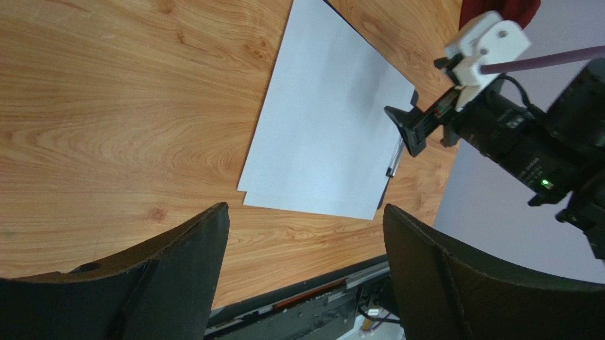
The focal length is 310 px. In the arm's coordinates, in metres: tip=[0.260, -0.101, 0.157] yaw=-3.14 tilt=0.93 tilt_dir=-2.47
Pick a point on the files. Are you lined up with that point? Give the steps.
Files: at (327, 121)
Going straight down, the gripper lands at: (170, 150)
Error right in the image ≈ 0.195 m
Error up in the image ≈ -0.001 m
Image right, in the arm's axes = (cos(yaw), sin(yaw)) = (cos(-3.14), sin(-3.14)) = (-1.000, -0.002)
Image up, in the arm's axes = (-sin(yaw), cos(yaw)) = (0.002, -1.000)
Move = error right × image right + error up × image up = 0.195 × (-1.000, -0.002) + (-0.001) × (0.002, -1.000) = (-0.195, 0.001) m
Target = tip + move = (0.260, -0.101) + (-0.195, 0.001) = (0.065, -0.100) m
Distance to move = √((-0.195)² + 0.001²) = 0.195 m
Lined up (within 0.02 m)? 0.195 ≥ 0.02, so no
